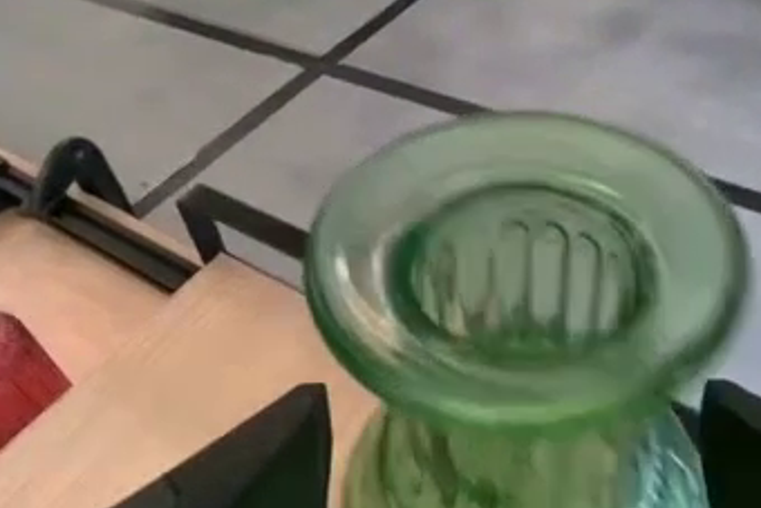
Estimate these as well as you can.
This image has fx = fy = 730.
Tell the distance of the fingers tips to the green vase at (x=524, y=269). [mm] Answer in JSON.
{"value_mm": 31}
